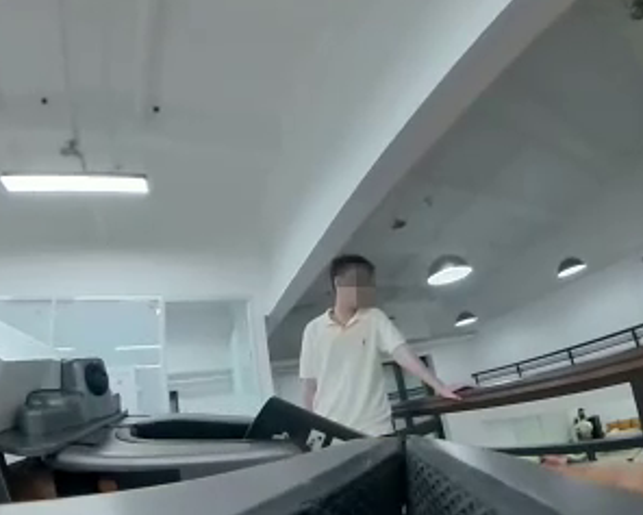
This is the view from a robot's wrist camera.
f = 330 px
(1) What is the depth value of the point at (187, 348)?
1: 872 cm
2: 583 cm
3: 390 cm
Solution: 3
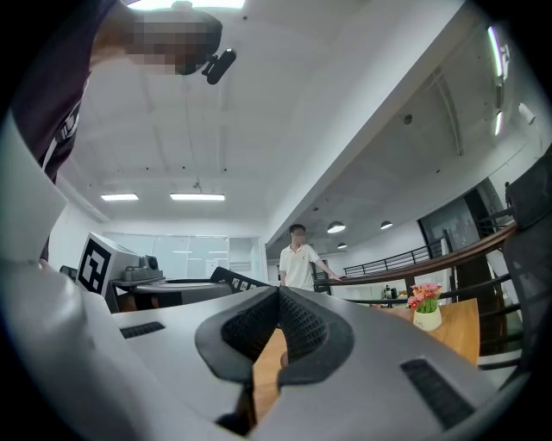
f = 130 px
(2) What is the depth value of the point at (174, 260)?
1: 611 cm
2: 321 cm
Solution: 2
